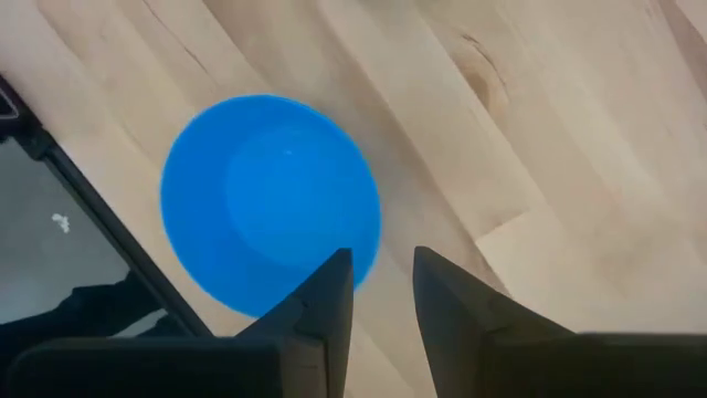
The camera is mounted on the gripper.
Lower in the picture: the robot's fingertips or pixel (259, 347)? Pixel (259, 347).
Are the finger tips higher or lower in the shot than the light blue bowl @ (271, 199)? Lower.
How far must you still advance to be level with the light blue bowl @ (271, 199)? About 0.118 metres.
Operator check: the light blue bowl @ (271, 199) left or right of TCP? Left.
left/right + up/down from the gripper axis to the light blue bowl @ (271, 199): 0.062 metres left / 0.023 metres down.
